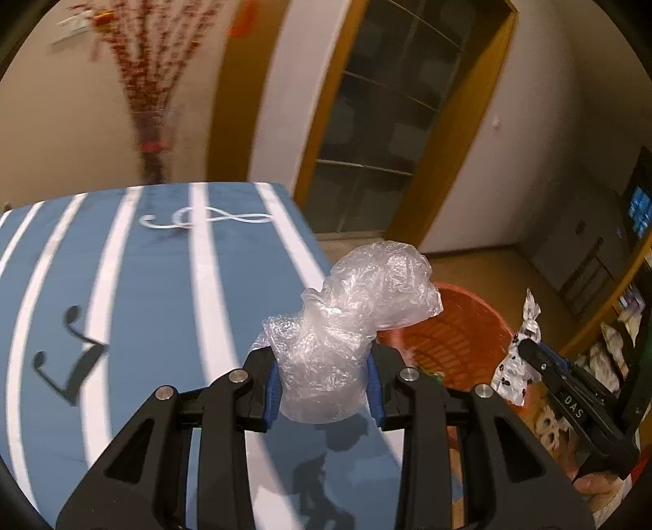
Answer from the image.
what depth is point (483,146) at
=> 51.4 inches.
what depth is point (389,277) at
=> 4.4 inches.
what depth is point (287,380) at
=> 3.4 inches.
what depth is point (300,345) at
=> 3.5 inches.
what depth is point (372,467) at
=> 6.3 inches.
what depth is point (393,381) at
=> 2.9 inches.
